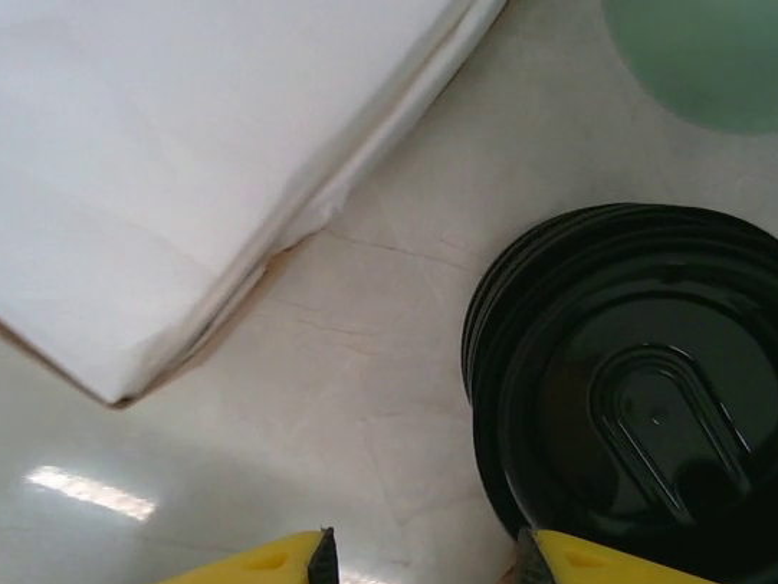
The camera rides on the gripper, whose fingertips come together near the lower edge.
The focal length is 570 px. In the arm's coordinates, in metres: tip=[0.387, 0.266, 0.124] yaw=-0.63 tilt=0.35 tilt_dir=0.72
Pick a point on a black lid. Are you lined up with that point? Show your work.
Black lid: at (675, 380)
Going straight down, the gripper lands at: (399, 409)
Error right in the picture ≈ 0.066 m
Error up in the picture ≈ 0.020 m
Picture right, in the arm's axes = (cos(yaw), sin(yaw)) = (cos(-0.63), sin(-0.63)) = (0.808, -0.589)
Picture up, in the arm's axes = (-sin(yaw), cos(yaw)) = (0.589, 0.808)
Move = error right × picture right + error up × picture up = 0.066 × (0.808, -0.589) + 0.020 × (0.589, 0.808) = (0.065, -0.023) m
Target = tip + move = (0.387, 0.266) + (0.065, -0.023) = (0.452, 0.243) m
Length of the move = √(0.065² + (-0.023)²) = 0.069 m
Lined up (within 0.02 m)? 0.069 ≥ 0.02, so no
